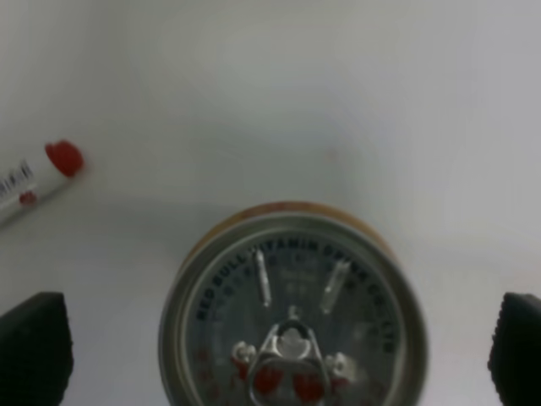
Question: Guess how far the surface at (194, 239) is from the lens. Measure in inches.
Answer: 8.2 inches

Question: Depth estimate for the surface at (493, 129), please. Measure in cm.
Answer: 20.9 centimeters

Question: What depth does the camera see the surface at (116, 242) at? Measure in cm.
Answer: 20.8 centimeters

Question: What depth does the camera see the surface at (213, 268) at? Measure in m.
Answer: 0.118 meters

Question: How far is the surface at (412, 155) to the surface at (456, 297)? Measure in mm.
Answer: 59 millimeters

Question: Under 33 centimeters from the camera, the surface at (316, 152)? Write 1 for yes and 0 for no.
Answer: 1

